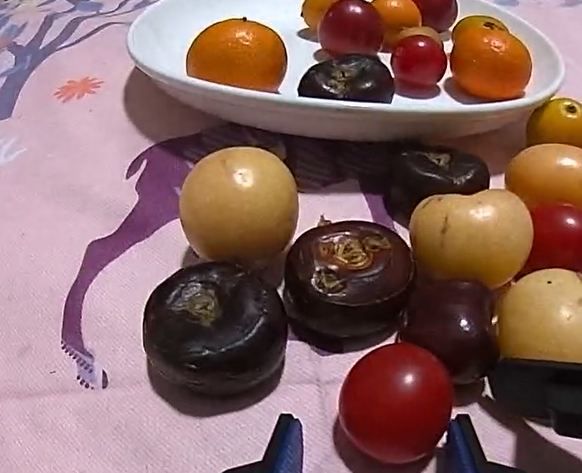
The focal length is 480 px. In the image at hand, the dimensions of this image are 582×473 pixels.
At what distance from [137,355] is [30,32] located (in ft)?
1.289

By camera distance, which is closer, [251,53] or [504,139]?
[251,53]

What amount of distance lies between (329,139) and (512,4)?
371 mm

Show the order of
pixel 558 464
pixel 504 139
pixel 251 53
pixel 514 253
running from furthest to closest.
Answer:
pixel 504 139 → pixel 251 53 → pixel 514 253 → pixel 558 464

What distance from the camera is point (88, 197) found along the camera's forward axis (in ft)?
0.665

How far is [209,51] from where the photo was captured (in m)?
0.204

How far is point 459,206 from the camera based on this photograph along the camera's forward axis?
0.142 metres

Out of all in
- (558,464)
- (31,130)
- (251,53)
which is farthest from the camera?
(31,130)

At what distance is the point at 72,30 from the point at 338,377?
1.249 feet

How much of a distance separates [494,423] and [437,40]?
21.5 centimetres

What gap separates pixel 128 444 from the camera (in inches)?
4.84

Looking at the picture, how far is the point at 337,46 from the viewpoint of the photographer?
10.28 inches

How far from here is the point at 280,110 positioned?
18.2 cm

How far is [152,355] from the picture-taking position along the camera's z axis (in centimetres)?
12.5

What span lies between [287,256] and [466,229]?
0.184 feet

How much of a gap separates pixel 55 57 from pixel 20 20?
16.1 centimetres

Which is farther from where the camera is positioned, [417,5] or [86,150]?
[417,5]

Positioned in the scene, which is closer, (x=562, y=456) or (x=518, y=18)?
(x=562, y=456)

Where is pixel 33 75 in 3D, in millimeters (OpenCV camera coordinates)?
(-194, -125, 308)

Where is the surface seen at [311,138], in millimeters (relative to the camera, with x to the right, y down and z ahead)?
(9, -46, 221)

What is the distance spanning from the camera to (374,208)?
19.0 cm

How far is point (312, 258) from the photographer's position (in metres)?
0.144

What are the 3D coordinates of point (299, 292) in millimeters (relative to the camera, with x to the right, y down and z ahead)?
(2, 16, 140)
